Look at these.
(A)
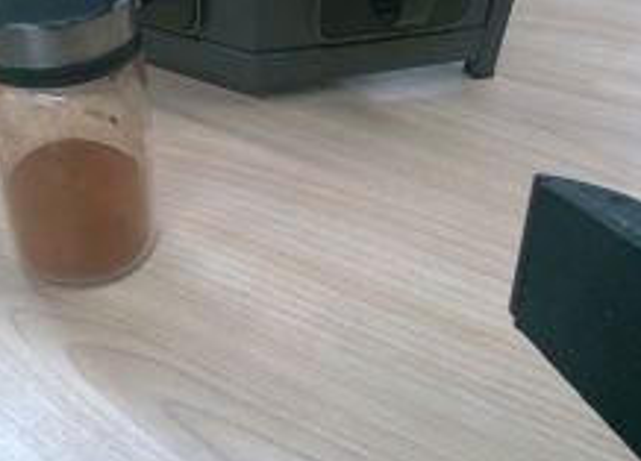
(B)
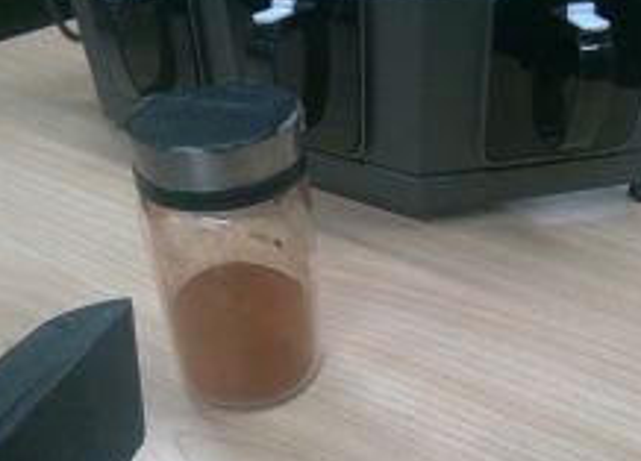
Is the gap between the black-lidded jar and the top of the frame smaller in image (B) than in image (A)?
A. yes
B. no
B

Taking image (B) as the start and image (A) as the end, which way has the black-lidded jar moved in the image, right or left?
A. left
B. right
A

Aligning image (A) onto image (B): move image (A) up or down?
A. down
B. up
A

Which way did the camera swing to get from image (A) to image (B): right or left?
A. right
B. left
B

